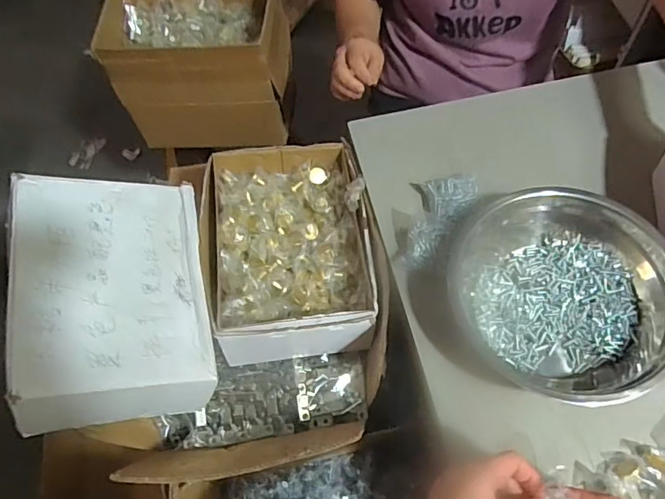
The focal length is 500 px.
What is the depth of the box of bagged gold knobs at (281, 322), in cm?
69.3
